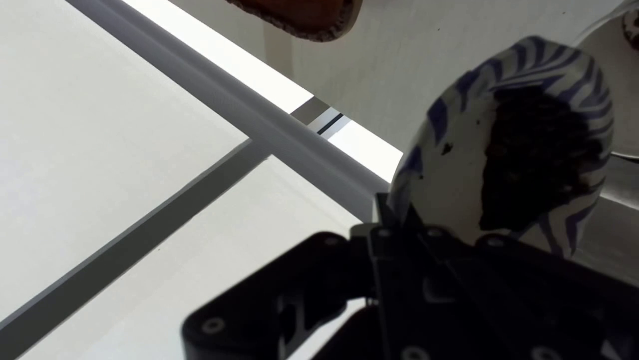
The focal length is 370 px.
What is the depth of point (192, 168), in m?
0.605
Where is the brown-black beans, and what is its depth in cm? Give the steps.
Location: (538, 159)
Opposite edges: (486, 156), (603, 164)
Size in the image = sqrt((603 - 486)^2 + (164 - 156)^2) = 117 px
Physical size ≈ 5.4 cm
Distance from the camera = focal length * physical size / size in the image = 370 * 5.4 / 117 = 17.1 cm
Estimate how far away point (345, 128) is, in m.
0.744
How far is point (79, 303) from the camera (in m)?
0.466
